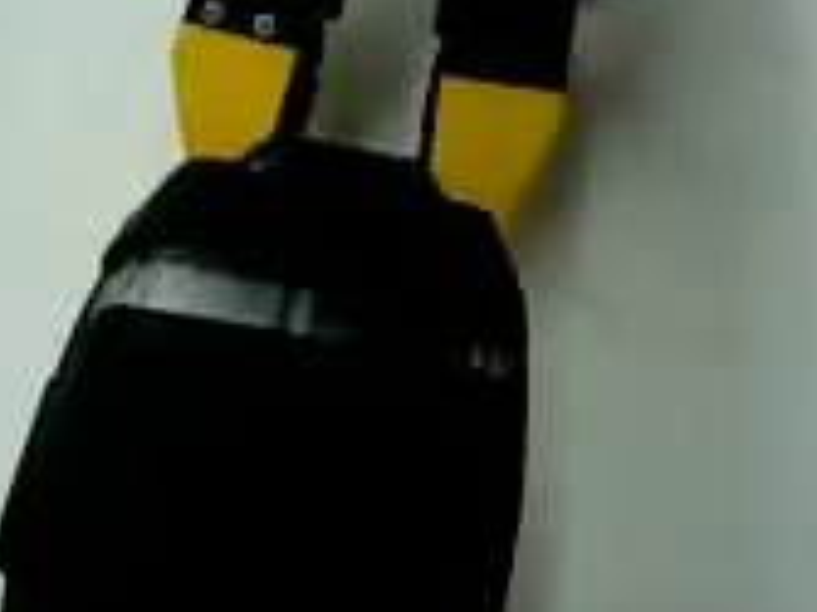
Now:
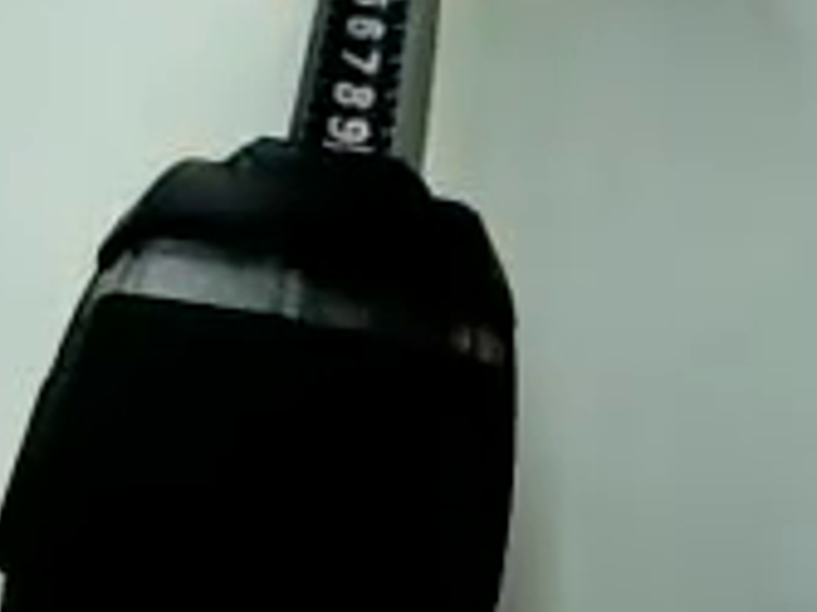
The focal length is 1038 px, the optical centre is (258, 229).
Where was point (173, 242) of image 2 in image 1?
[181, 251]
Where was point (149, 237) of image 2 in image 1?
[156, 244]
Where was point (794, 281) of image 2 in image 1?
[804, 283]
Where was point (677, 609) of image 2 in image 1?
[680, 611]
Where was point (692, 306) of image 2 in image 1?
[701, 306]
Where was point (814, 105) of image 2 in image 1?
out of view
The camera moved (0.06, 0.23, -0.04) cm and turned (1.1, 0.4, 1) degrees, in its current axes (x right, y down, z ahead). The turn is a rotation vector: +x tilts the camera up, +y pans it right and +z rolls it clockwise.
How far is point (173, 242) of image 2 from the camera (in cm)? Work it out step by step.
Same point in image 1: (181, 251)
Lens distortion: small
Without the rotation = (181, 251) rotated by (-1.1, -0.4, -1) degrees = (174, 272)
Parallax in y = 272 - 242 = 30 px
Pixels from centre = 272 - 229 = 43 px
Depth = (focal length * move down - pixels from centre * move ahead) / parallax = (1038 * 0.23 - 43 * (-0.04)) / 30 = (238.74 - (-1.72)) / 30 = 240.46 / 30 = 8.0 cm
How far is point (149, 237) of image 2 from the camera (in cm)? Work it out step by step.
Same point in image 1: (156, 244)
Lens distortion: small
Without the rotation = (156, 244) rotated by (-1.1, -0.4, -1) degrees = (149, 266)
Parallax in y = 266 - 237 = 29 px
Pixels from centre = 266 - 229 = 37 px
Depth = (focal length * move down - pixels from centre * move ahead) / parallax = (1038 * 0.23 - 37 * (-0.04)) / 29 = (238.74 - (-1.48)) / 29 = 240.22 / 29 = 8.3 cm
